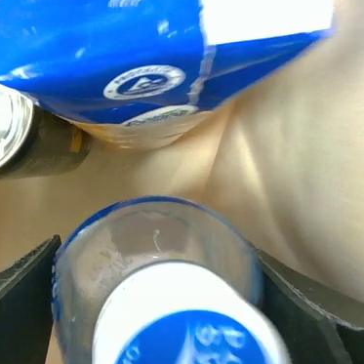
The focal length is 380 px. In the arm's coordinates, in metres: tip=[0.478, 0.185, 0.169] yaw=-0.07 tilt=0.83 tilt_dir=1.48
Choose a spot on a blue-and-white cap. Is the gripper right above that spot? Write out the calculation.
Blue-and-white cap: at (182, 351)
Spot straight below the gripper: (146, 248)
Gap right in the picture ≈ 0.005 m
Gap up in the picture ≈ -0.005 m
Picture right, in the arm's axes = (cos(yaw), sin(yaw)) = (cos(-0.07), sin(-0.07)) = (0.998, -0.070)
Picture up, in the arm's axes = (-sin(yaw), cos(yaw)) = (0.070, 0.998)
Move = gap right × picture right + gap up × picture up = 0.005 × (0.998, -0.070) + (-0.005) × (0.070, 0.998) = (0.005, -0.005) m
Target = tip + move = (0.478, 0.185) + (0.005, -0.005) = (0.483, 0.180) m
Distance to move = √(0.005² + (-0.005)²) = 0.007 m
Lined up (within 0.02 m)? 0.007 < 0.02, so yes
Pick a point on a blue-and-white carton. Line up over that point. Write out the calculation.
Blue-and-white carton: at (144, 39)
Spot straight below the gripper: (146, 248)
Gap right in the picture ≈ -0.001 m
Gap up in the picture ≈ 0.050 m
Picture right, in the arm's axes = (cos(yaw), sin(yaw)) = (cos(-0.07), sin(-0.07)) = (0.998, -0.070)
Picture up, in the arm's axes = (-sin(yaw), cos(yaw)) = (0.070, 0.998)
Move = gap right × picture right + gap up × picture up = -0.001 × (0.998, -0.070) + 0.050 × (0.070, 0.998) = (0.003, 0.050) m
Target = tip + move = (0.478, 0.185) + (0.003, 0.050) = (0.481, 0.235) m
Distance to move = √(0.003² + 0.050²) = 0.050 m
Lined up to begin with (within 0.02 m)? 0.050 ≥ 0.02, so no
